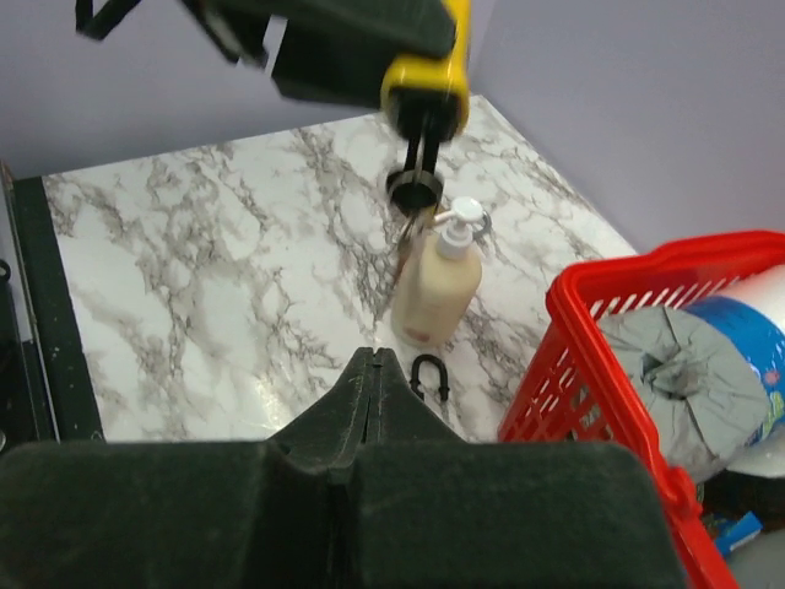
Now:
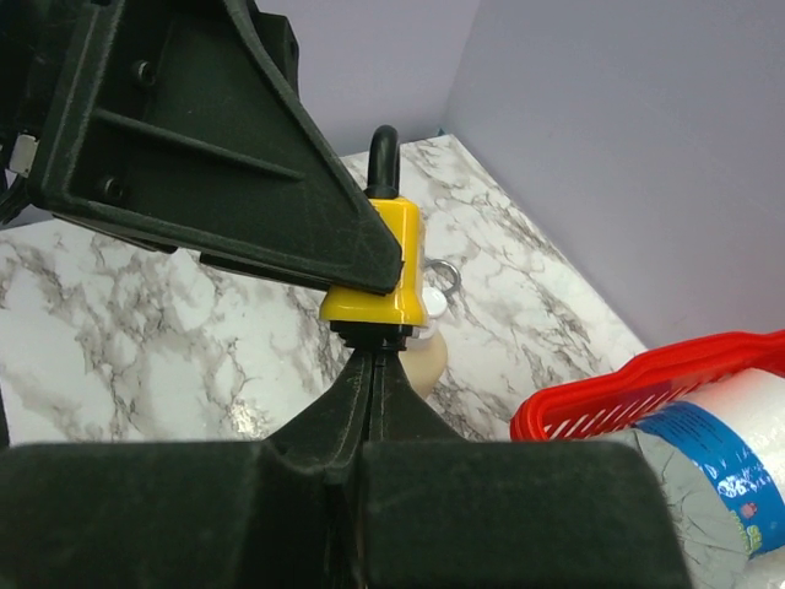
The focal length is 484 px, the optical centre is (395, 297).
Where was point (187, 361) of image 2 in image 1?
[236, 286]
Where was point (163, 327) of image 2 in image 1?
[214, 256]
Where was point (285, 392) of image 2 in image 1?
[327, 315]
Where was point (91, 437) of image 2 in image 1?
[151, 346]
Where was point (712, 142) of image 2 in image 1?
[740, 74]
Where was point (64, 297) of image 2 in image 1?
[124, 229]
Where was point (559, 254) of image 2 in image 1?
[587, 204]
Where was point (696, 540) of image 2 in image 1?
[720, 389]
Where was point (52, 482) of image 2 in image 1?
on the gripper
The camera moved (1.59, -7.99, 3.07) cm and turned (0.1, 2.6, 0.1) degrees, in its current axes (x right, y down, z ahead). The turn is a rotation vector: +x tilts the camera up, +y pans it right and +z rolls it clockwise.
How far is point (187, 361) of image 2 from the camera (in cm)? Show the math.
In image 1: (236, 286)
Lens distortion: small
Corrected for the turn = (236, 286) rotated by (-0.1, -2.6, -0.1) degrees = (211, 287)
Shift in y = 287 - 361 = -74 px
Pixels from centre = 287 - 297 = -10 px
Depth = (focal length · move down - pixels from centre · move ahead) / shift = (484 · (-7.99) - (-10) · 3.07) / (-74) = (-3867.16 - (-30.7)) / (-74) = -3836.46 / (-74) = 51.8 cm
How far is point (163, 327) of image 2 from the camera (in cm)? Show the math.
In image 1: (214, 256)
Lens distortion: small
Corrected for the turn = (214, 256) rotated by (-0.1, -2.6, -0.1) degrees = (188, 256)
Shift in y = 256 - 327 = -71 px
Pixels from centre = 256 - 297 = -41 px
Depth = (focal length · move down - pixels from centre · move ahead) / shift = (484 · (-7.99) - (-41) · 3.07) / (-71) = (-3867.16 - (-125.87)) / (-71) = -3741.29 / (-71) = 52.7 cm
